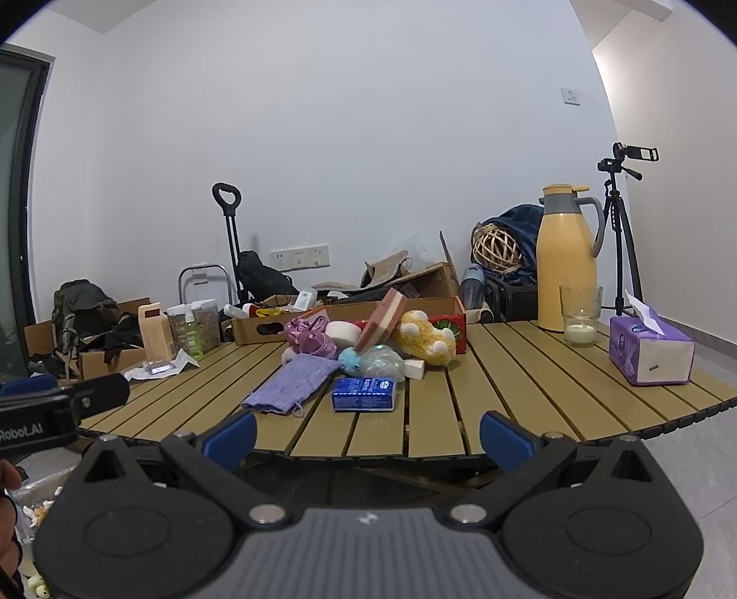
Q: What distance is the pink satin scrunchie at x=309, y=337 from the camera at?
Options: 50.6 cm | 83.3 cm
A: 50.6 cm
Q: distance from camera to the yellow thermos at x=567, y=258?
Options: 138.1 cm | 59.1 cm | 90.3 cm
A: 59.1 cm
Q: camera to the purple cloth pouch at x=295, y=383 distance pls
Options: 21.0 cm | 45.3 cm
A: 45.3 cm
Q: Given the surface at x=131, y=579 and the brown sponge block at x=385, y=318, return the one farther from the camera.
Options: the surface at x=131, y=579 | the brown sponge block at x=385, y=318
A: the brown sponge block at x=385, y=318
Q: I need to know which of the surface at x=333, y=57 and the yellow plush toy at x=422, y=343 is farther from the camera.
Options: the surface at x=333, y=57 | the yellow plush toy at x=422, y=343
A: the surface at x=333, y=57
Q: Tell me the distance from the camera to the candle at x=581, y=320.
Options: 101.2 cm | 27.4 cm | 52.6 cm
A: 52.6 cm
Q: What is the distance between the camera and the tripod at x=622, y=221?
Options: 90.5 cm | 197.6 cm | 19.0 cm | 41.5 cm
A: 90.5 cm
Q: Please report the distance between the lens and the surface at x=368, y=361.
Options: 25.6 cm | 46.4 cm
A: 46.4 cm
